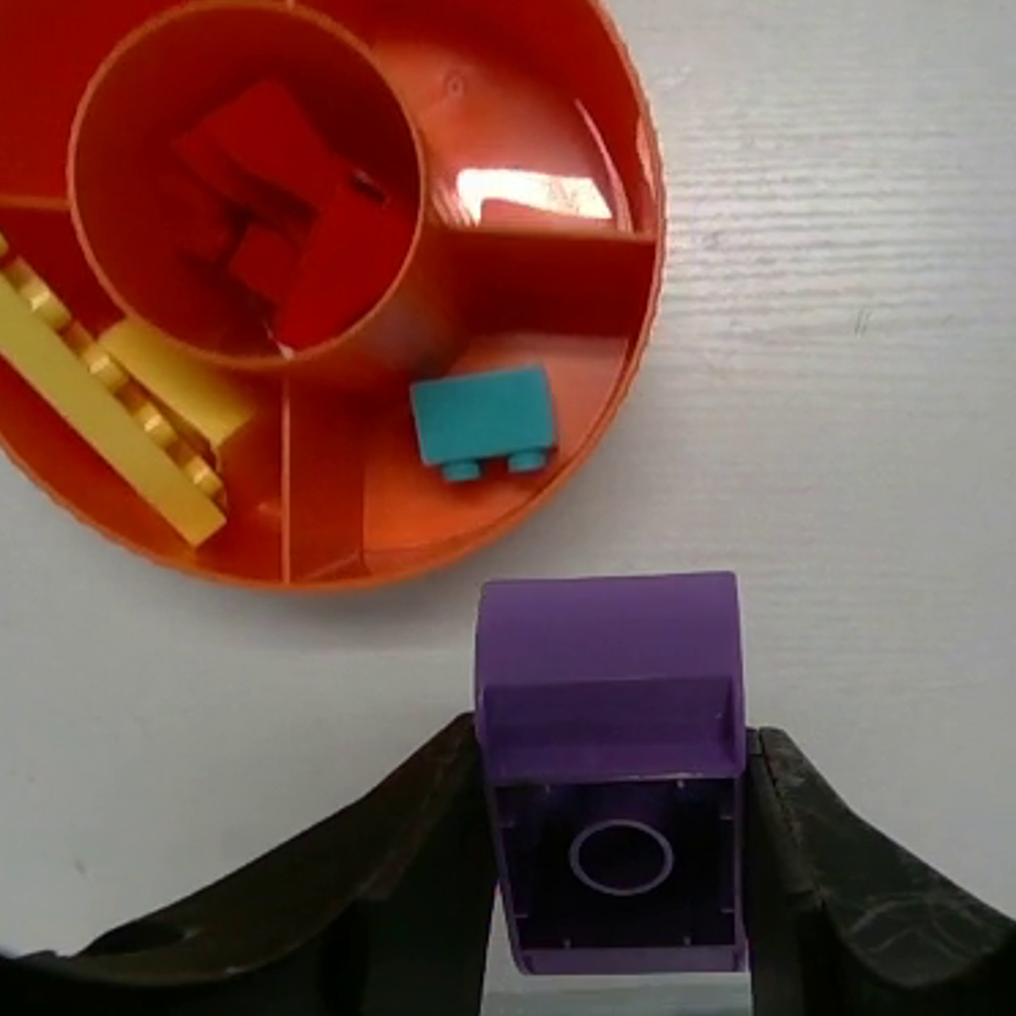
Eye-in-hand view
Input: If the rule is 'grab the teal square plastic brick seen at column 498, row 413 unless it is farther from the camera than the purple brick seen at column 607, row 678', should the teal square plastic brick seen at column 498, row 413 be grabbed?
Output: No.
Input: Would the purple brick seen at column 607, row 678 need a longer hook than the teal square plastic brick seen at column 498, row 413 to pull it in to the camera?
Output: No.
